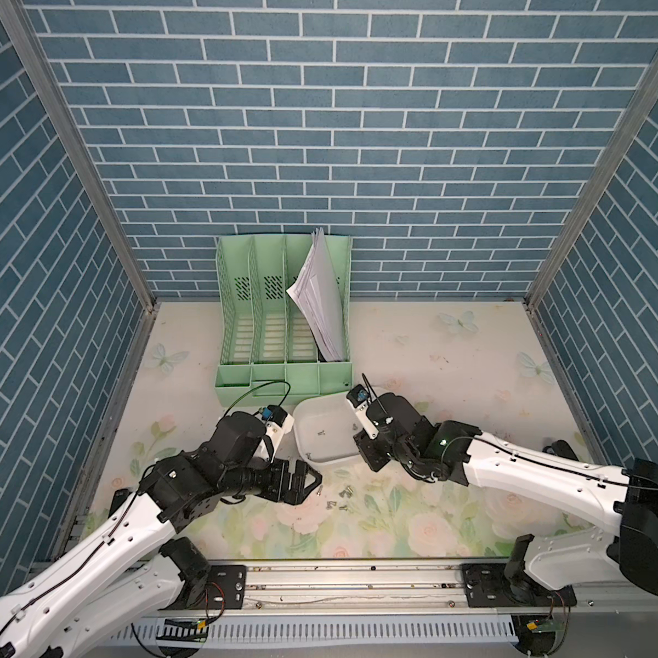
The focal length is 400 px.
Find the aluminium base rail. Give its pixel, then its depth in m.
(311, 588), 0.764 m
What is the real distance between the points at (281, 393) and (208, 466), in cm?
43.4
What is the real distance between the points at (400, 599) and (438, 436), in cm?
36.6
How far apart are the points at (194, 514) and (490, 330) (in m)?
0.950
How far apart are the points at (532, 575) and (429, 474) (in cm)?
24.6
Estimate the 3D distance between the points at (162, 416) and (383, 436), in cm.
60.4
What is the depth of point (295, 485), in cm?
63.4
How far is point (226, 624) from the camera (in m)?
0.718
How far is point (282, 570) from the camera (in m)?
0.784
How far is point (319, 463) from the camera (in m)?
0.841
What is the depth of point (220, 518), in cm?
83.3
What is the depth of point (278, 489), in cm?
63.0
